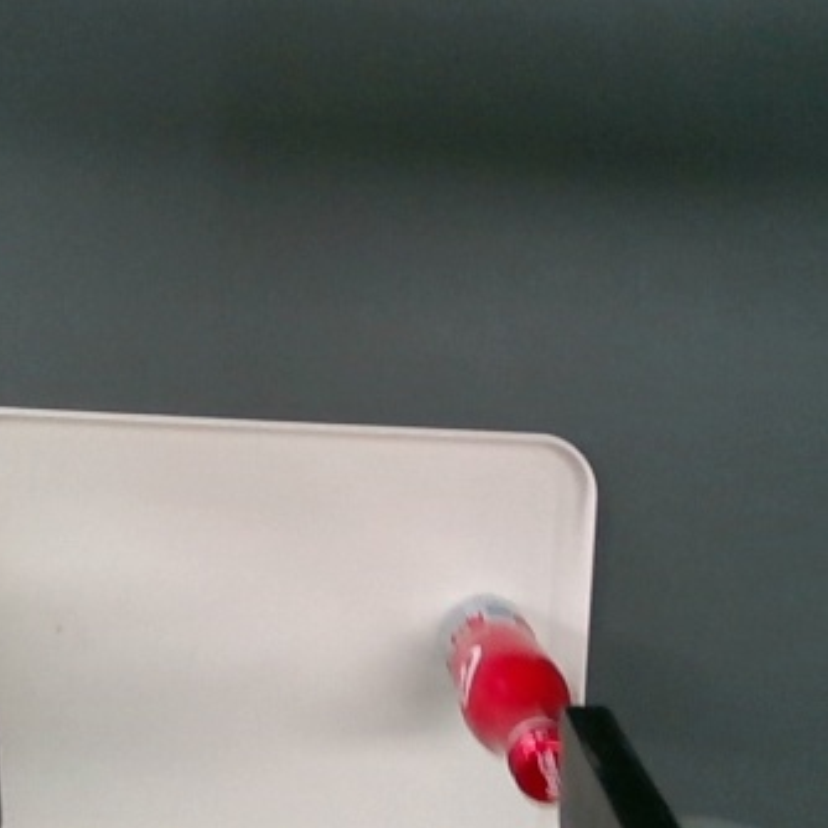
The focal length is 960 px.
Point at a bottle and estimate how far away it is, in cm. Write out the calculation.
Location: (509, 692)
Opposite edges: (474, 733), (558, 671)
Apparent size = sqrt((558 - 474)^2 + (733 - 671)^2) = 104 px
Real size ≈ 4.7 cm
Depth = focal length * real size / apparent size = 960 * 4.7 / 104 = 43.4 cm
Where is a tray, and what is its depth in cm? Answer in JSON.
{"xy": [221, 618], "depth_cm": 54.6}
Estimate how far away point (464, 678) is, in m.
0.455
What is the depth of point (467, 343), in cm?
54.4
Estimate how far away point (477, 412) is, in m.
0.545
